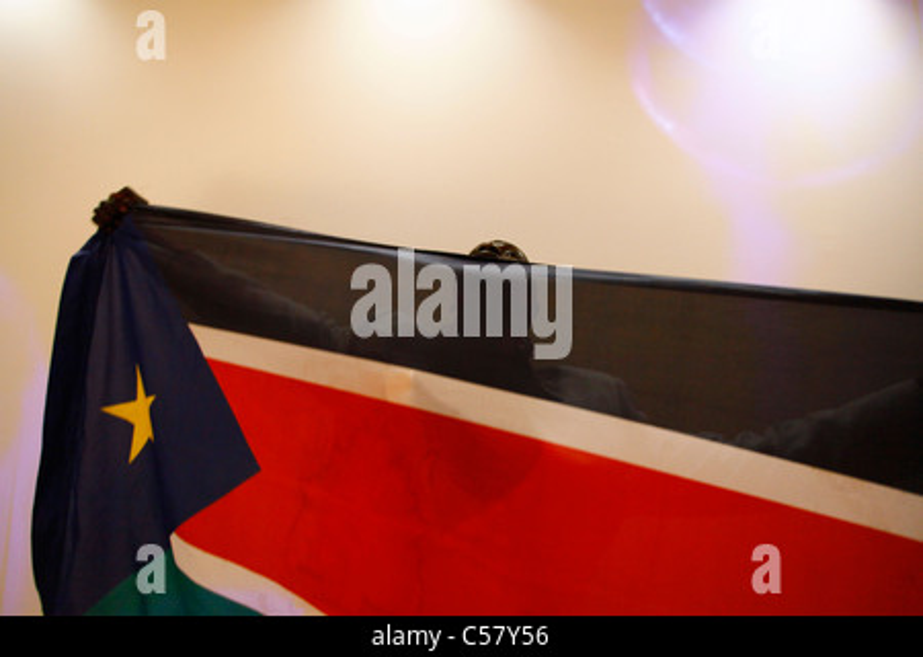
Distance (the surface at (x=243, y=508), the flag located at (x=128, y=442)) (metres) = 0.26
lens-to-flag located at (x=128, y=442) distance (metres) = 1.62
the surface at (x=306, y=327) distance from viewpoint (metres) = 1.64
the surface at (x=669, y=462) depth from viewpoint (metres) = 1.53
